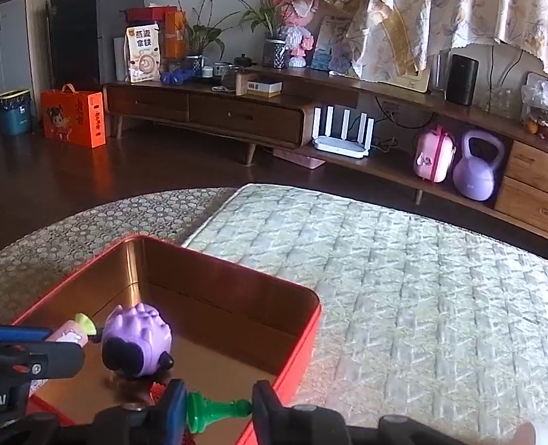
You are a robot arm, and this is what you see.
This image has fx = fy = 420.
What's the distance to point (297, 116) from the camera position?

174.3 centimeters

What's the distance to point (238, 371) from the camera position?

30.8 centimeters

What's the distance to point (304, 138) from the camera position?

178.6 centimeters

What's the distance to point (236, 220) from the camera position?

51.1 centimeters

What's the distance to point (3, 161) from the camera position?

202.3 centimeters

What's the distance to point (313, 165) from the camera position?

199.6 centimeters

